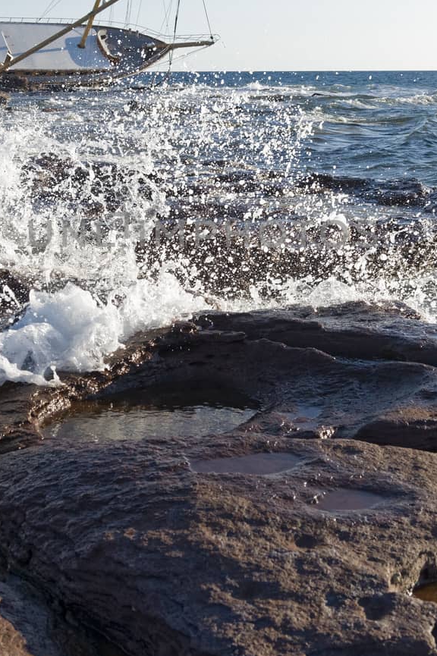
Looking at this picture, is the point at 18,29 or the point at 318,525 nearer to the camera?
the point at 318,525

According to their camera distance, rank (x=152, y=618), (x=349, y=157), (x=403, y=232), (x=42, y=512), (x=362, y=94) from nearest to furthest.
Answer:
(x=152, y=618) → (x=42, y=512) → (x=403, y=232) → (x=349, y=157) → (x=362, y=94)

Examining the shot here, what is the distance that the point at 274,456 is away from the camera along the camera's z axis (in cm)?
334

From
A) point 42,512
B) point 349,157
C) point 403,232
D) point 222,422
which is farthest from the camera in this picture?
point 349,157

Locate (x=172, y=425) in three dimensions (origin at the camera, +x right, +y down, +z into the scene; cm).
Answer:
(-24, 49, 421)

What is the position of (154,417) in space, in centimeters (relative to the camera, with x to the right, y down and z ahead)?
(-34, 46, 431)

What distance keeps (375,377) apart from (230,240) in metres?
3.78

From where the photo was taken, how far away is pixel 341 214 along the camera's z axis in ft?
31.0

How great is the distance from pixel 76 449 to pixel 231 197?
7.21 m

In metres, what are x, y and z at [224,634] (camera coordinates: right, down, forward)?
(0.01, 0.82, 2.30)

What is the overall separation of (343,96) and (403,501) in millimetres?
37662

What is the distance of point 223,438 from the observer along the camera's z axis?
11.5 ft

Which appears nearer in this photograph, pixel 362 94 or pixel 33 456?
pixel 33 456

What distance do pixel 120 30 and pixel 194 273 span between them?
4596 cm

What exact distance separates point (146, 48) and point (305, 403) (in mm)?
46364

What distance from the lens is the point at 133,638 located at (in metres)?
2.52

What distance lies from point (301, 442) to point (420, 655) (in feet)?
4.00

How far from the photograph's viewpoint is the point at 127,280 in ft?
20.8

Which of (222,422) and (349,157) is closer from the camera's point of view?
(222,422)

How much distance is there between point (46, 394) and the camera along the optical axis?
4361mm

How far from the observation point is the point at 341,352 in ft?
15.8

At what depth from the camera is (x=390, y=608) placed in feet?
7.91

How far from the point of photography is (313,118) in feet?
83.0
